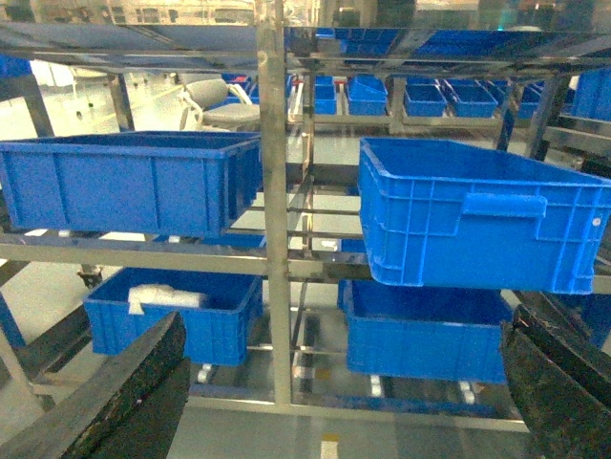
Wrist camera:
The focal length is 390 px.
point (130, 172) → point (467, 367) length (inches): 35.1
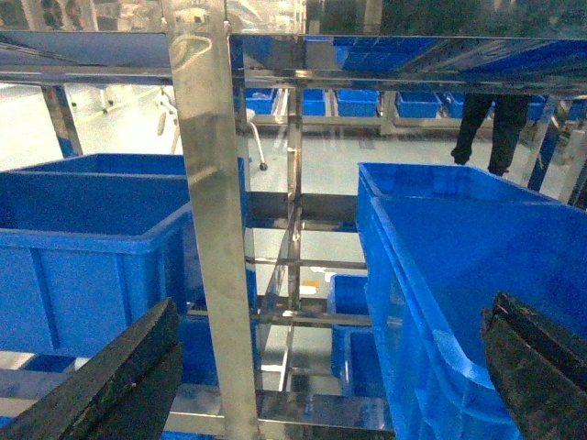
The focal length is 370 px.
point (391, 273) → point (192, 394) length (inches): 10.5
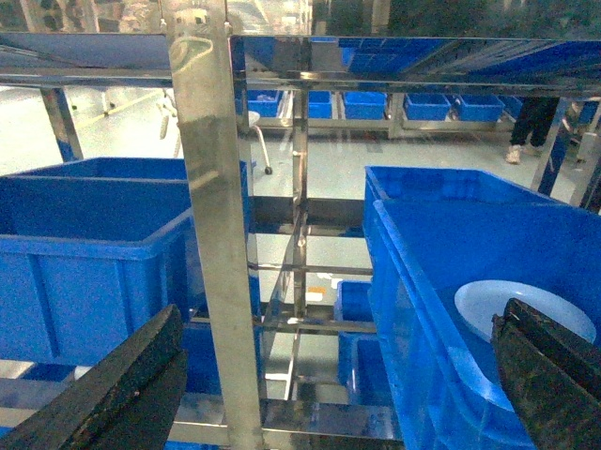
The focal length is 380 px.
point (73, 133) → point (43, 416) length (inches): 46.8
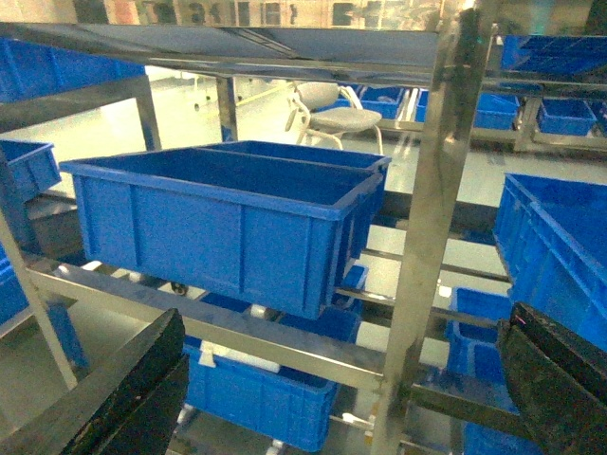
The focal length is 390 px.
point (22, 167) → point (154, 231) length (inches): 51.3
